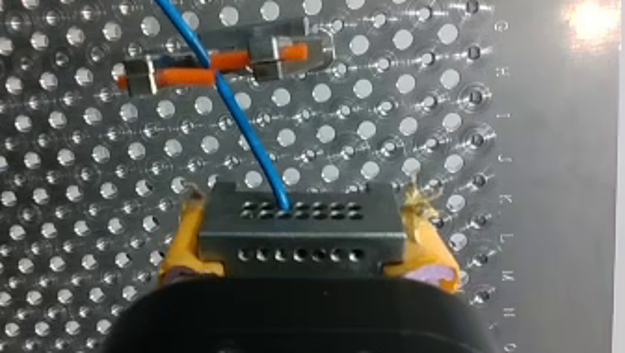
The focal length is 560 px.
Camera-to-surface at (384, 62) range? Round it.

10 inches.

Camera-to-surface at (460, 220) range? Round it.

11 inches.

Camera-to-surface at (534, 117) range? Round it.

10 inches.

